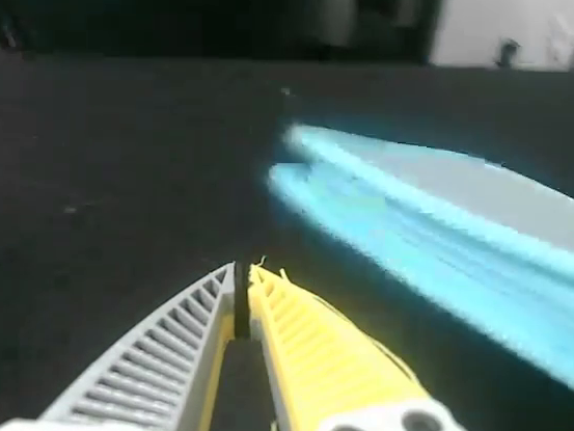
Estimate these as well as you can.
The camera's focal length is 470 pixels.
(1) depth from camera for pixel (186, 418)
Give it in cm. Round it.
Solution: 9 centimeters
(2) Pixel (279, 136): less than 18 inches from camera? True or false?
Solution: true
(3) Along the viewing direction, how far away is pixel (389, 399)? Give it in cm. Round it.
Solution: 8 centimeters
